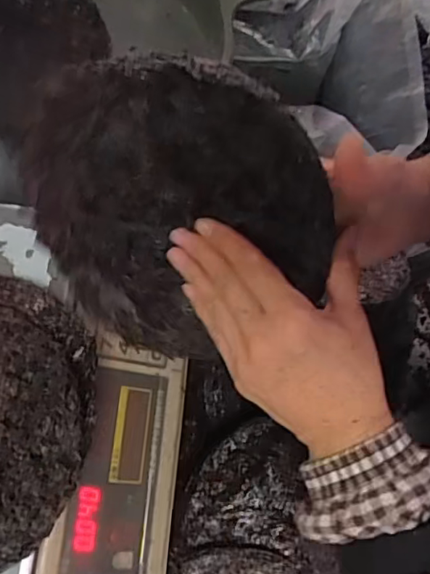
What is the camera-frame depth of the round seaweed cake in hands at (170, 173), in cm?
34.3
